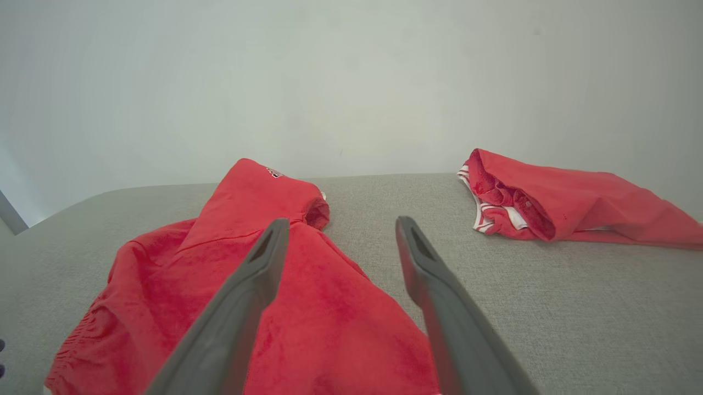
Prompt: If you measured from the camera, would the surface at (493, 212) or the surface at (617, 359) be closer?
Response: the surface at (617, 359)

Prompt: Hey, which is nearer the camera, the surface at (297, 163) or the surface at (597, 376)?
Response: the surface at (597, 376)

Prompt: Tell me how far into the scene the garment located at (307, 307) sits, measured from the camera. I need it in millimeters.
Response: 211 mm

Prompt: From where this photo was taken, how far away is the surface at (396, 63) in millimeters?
Response: 533 mm

Prompt: distance the surface at (211, 113) and the garment located at (307, 307)
I need it in millimeters.
Response: 611 mm

Prompt: What depth would a depth sensor at the camera report for the surface at (55, 109) in millimeters?
Response: 686 mm

Prompt: Estimate the true distance between the surface at (55, 109) and the surface at (597, 376). I need it in millimeters.
Response: 1166 mm

Prompt: Please tell me the depth of the surface at (211, 113) as seen from the camera. I need it in millimeters.
Response: 635 mm

